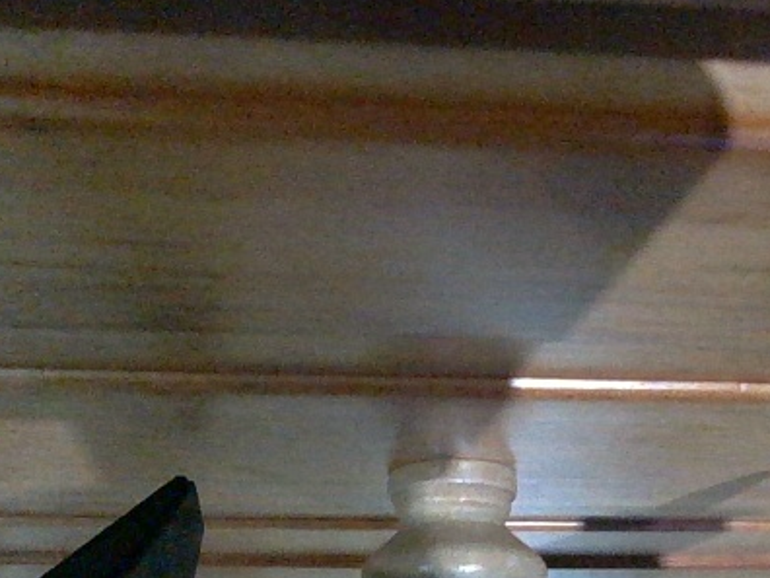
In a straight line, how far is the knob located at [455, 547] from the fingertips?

Something like 11 mm.

